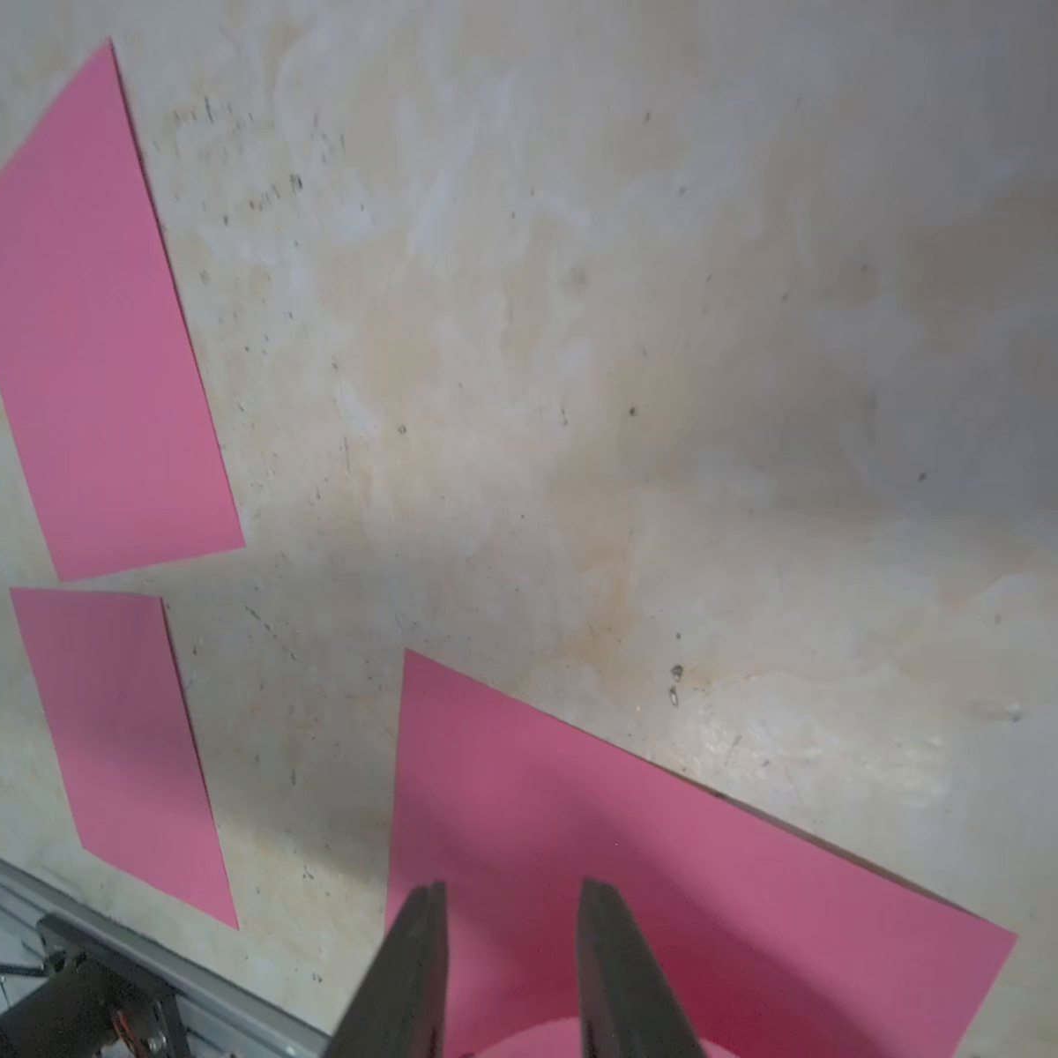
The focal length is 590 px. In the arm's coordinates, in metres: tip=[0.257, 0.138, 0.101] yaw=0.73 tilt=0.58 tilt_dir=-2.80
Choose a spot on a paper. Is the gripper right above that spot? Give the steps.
Paper: pixel (55, 240)
Going straight down, the gripper lands at: (685, 670)
Error right in the picture: about -0.308 m
Error up in the picture: about 0.137 m
Picture right, in the arm's axes = (cos(yaw), sin(yaw)) = (cos(0.73), sin(0.73)) = (0.745, 0.667)
Picture up, in the arm's axes = (-sin(yaw), cos(yaw)) = (-0.667, 0.745)
Move = error right * picture right + error up * picture up = -0.308 * (0.745, 0.667) + 0.137 * (-0.667, 0.745) = (-0.321, -0.103) m
Target = tip + move = (0.257, 0.138) + (-0.321, -0.103) = (-0.064, 0.035) m
Length of the move = sqrt((-0.321)^2 + (-0.103)^2) = 0.337 m
Lined up (within 0.02 m)? 0.337 >= 0.02, so no
